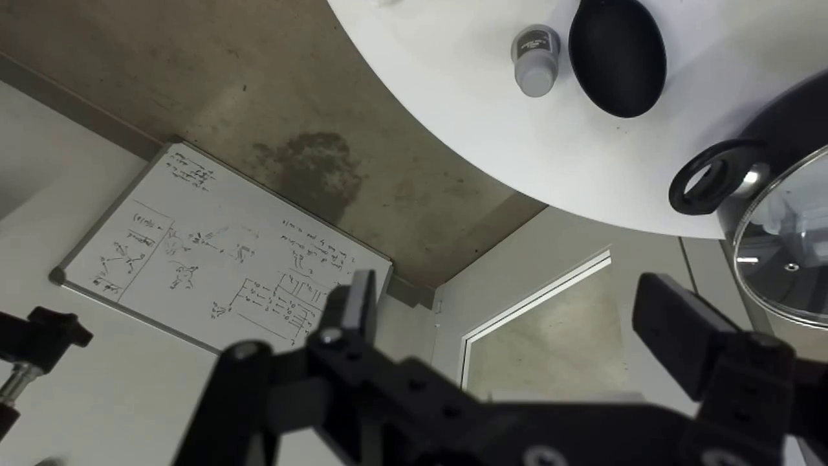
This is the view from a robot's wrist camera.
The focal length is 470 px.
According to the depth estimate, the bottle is 41 cm from the camera.
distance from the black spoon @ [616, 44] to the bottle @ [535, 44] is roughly 7 cm
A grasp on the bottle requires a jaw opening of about 4 cm.
